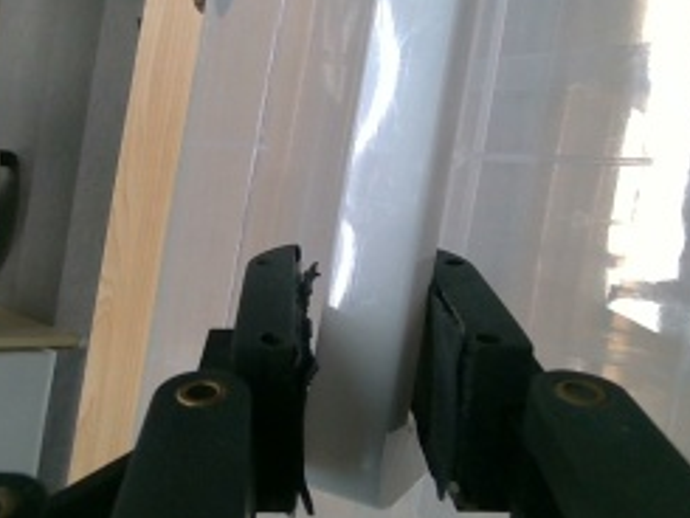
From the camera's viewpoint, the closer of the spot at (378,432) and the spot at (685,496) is the spot at (685,496).
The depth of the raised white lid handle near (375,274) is 10.0 cm.
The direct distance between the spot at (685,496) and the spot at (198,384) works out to 5.3 cm.
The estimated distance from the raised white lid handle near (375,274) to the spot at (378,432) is 2.5 cm.
